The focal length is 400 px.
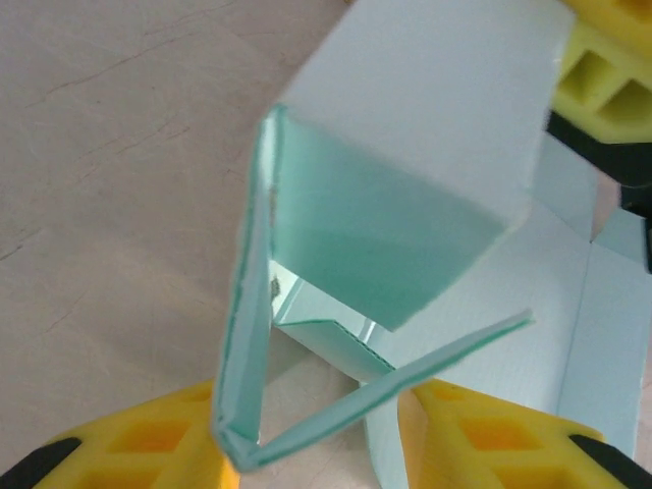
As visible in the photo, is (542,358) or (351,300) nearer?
(351,300)

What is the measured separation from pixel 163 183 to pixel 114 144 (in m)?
0.023

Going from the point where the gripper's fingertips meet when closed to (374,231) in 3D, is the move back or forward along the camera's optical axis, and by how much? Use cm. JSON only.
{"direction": "back", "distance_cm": 2.7}

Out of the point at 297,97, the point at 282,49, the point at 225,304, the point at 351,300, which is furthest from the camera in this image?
the point at 282,49

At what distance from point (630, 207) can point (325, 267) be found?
0.109 m

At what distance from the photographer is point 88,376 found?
130mm

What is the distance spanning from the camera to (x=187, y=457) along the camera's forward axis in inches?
2.31

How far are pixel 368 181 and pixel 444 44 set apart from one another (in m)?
0.030

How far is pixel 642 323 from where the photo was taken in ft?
0.682

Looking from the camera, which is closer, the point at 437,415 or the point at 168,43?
the point at 437,415

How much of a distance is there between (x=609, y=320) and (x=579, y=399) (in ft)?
0.155

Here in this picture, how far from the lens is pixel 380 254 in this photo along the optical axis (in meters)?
0.069

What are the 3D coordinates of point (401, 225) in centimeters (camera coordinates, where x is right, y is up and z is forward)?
(1.3, 0.3, 6.3)

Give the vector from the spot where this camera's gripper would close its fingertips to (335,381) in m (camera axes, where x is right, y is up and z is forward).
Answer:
(0.005, -0.019, 0.067)

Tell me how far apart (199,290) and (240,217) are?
0.110 ft

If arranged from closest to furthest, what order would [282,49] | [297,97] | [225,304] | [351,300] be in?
[297,97] < [351,300] < [225,304] < [282,49]

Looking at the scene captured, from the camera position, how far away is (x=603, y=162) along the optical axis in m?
0.097

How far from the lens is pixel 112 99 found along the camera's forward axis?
0.507 feet

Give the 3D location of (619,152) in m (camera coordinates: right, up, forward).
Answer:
(0.070, 0.022, 0.093)

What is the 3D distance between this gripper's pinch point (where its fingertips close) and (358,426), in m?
0.077

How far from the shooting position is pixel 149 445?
7.2cm

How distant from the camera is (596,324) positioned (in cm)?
20.8

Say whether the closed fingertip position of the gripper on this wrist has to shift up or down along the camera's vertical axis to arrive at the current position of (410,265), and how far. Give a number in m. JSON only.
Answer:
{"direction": "up", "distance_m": 0.032}

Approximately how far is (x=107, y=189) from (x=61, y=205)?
0.016 m

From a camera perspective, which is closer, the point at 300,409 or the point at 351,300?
the point at 351,300

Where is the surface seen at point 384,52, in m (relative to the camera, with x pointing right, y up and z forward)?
(0.010, 0.031, 0.065)

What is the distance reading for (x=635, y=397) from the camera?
0.194m
